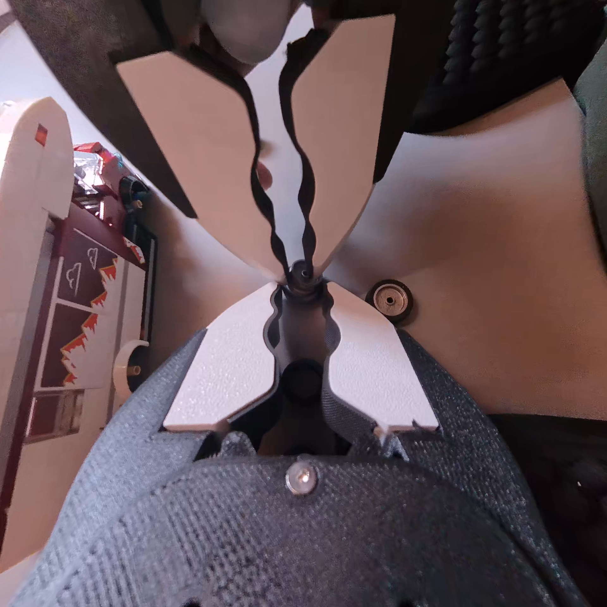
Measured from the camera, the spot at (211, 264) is 159 mm away.
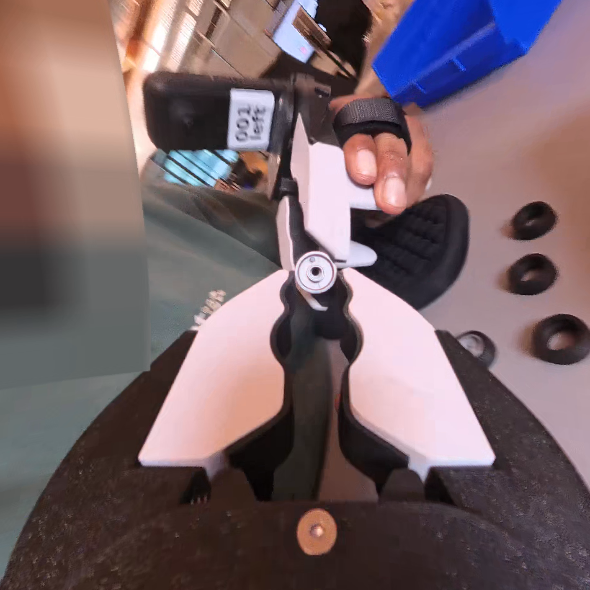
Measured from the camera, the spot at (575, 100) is 247 mm away.
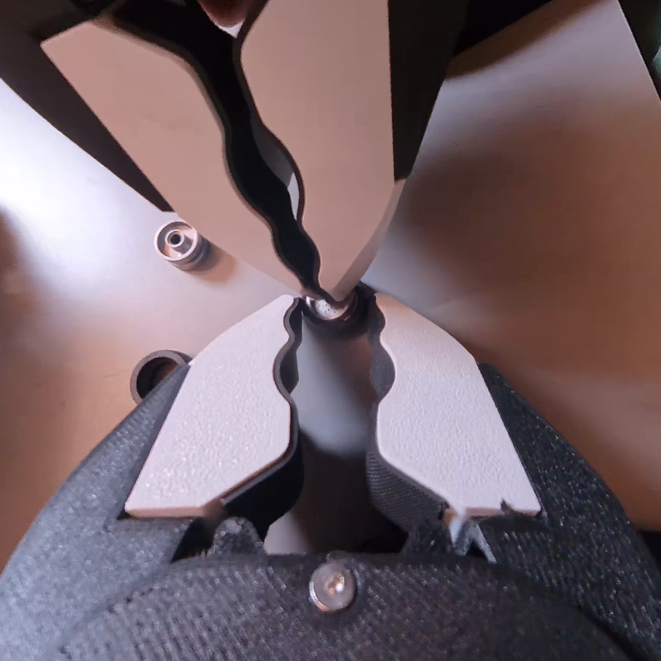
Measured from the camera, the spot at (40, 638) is 49 mm away.
